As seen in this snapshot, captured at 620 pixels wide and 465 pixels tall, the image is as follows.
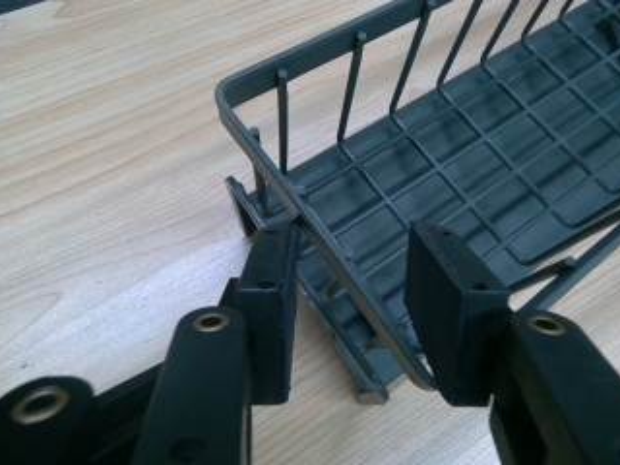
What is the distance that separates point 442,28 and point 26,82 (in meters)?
0.243

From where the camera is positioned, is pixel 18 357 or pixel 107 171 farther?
pixel 107 171

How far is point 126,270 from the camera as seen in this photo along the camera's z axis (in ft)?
0.634

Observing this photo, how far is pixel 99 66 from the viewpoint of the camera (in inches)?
9.21

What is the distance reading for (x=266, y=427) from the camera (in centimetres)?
17.2

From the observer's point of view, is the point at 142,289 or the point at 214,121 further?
the point at 214,121

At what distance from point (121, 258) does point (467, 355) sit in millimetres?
167

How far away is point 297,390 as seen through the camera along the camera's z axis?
0.583ft

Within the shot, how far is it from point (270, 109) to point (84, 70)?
10.6 centimetres

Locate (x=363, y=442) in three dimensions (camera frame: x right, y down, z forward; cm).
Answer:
(2.2, 8.7, 17.2)

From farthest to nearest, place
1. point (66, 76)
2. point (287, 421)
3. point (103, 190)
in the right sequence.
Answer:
point (66, 76)
point (103, 190)
point (287, 421)

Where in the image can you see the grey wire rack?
(504,163)

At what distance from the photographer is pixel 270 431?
0.564 feet

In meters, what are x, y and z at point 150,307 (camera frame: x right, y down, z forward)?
(-0.071, 0.033, 0.188)

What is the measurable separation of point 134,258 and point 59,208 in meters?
0.047

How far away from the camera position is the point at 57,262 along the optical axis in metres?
0.192

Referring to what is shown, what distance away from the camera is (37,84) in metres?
0.227

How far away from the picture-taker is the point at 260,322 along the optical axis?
0.075 meters
